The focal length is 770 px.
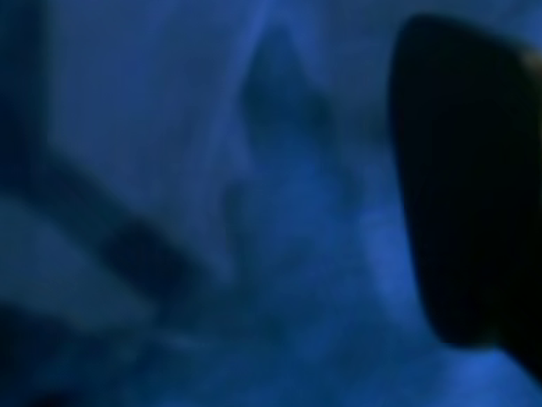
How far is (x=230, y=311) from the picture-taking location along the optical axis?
0.168 meters

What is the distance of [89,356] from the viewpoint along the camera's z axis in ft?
0.530

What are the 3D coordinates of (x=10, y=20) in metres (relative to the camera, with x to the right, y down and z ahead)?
(-0.051, -0.036, 0.141)

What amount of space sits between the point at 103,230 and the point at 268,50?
50 millimetres

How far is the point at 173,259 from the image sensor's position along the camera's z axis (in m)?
0.162

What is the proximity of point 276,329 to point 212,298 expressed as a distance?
16 mm

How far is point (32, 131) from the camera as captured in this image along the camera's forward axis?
0.148 meters

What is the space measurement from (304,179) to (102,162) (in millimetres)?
43

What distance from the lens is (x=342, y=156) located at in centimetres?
16.6

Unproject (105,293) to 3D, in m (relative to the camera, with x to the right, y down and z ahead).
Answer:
(-0.035, 0.019, 0.160)

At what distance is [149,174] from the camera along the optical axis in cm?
15.7

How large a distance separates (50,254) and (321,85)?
0.217ft

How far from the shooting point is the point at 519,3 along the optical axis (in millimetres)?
171

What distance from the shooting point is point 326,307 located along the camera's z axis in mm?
173

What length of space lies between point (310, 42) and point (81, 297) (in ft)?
0.234

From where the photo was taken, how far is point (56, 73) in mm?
146

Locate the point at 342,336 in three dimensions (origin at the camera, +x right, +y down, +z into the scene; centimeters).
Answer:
(1.4, 2.9, 17.6)
